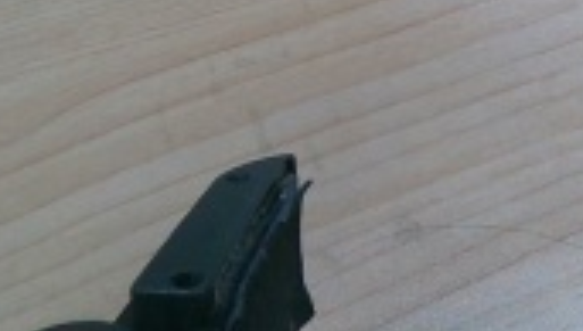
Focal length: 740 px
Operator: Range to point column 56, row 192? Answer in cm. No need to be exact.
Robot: 16 cm.
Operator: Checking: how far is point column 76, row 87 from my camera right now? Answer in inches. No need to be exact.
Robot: 7 in.
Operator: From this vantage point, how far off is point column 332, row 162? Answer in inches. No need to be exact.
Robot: 6 in.
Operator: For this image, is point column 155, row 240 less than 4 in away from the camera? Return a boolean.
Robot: False
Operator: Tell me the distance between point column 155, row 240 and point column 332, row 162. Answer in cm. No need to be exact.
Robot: 4 cm.
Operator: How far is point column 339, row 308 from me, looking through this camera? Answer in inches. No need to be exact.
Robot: 5 in.
